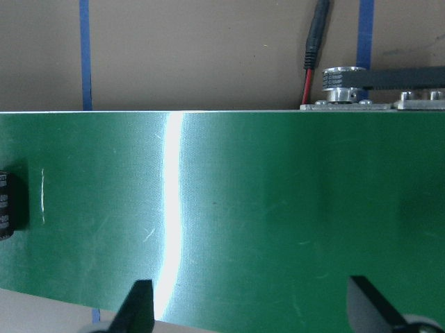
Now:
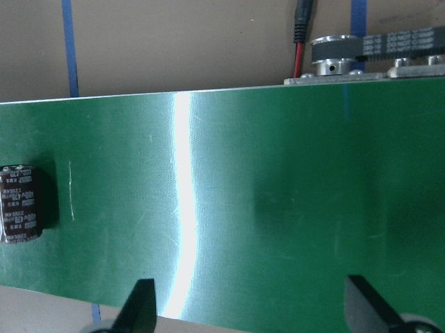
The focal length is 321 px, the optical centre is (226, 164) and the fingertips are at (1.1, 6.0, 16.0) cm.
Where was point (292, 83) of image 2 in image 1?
[308, 109]
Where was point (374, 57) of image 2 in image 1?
[379, 87]
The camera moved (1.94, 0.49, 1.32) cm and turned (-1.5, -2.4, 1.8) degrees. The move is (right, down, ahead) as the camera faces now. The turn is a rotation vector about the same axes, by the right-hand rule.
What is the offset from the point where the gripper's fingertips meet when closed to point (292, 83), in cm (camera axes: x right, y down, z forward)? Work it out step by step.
Same point in image 1: (308, 109)
Lens distortion: small
With the camera's turn undone = (308, 109) rotated by (1.5, 2.4, -1.8) degrees = (321, 97)
Parallax in x = 321 − 292 = 29 px
Pixels from centre = 321 − 226 = 95 px
Depth = (focal length × move right − pixels from centre × move ahead) ÷ parallax = (321 × 1.94 − 95 × 1.32) ÷ 29 = (622.74 − 125.4) ÷ 29 = 497.34 ÷ 29 = 17.1 cm
Right of the camera = (x − centre x) × depth ÷ focal length = (292 − 226) × 17.1 ÷ 321 = 3.5 cm
Down from the camera = (y − centre y) × depth ÷ focal length = (83 − 164) × 17.1 ÷ 321 = -4.3 cm
From the fingertips = (right, down, depth) − fingertips = (3.5, -4.3, 17.1) − (1.1, 6.0, 16.0) = (2.4, -10.3, 1.1) cm
If I closed now, would that point be between the fingertips? no
